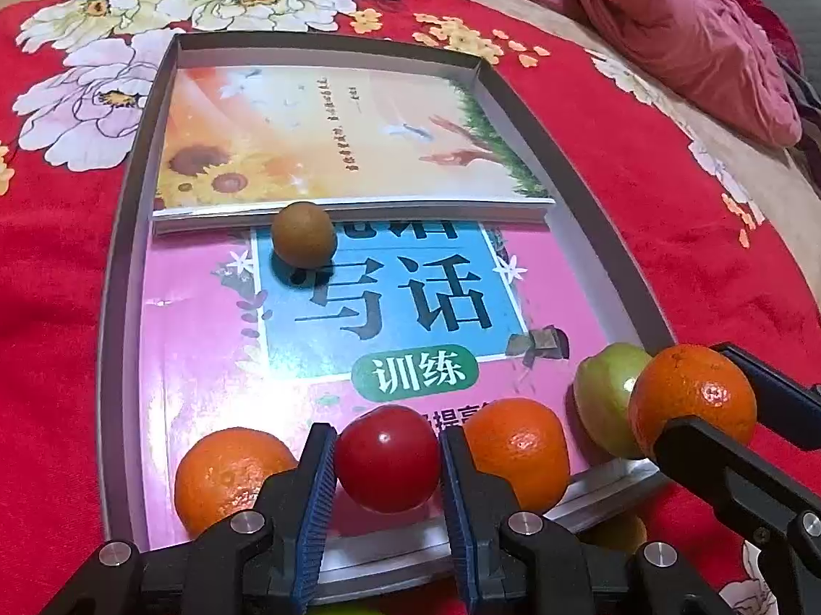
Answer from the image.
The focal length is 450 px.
Query: If pixels are streamed from the bottom row upward, does the orange at <228, 475> arrive before the sunflower book at <343, 132>?
[1] no
[2] yes
Result: [2]
Query: With 12 o'clock as straight ahead, which is closer to the direction of the orange at <228, 475> for a viewer at the camera looking where it looks: 3 o'clock or 9 o'clock?
[1] 9 o'clock
[2] 3 o'clock
Result: [1]
Query: Suppose a lens blur is added that grows stronger with distance from the camera. Which of the sunflower book at <343, 132> or the orange at <228, 475> would be more blurred?
[1] the sunflower book
[2] the orange
Result: [1]
Query: Suppose a robot drags the orange at <228, 475> a little to the right. Relative to the image, is that away from the centre or toward the centre?
[1] away from the centre
[2] toward the centre
Result: [2]
Query: If you read the image row by row starting at the bottom edge, which of the pink book at <199, 349> or the orange at <228, 475> comes up first?
[1] the pink book
[2] the orange
Result: [2]
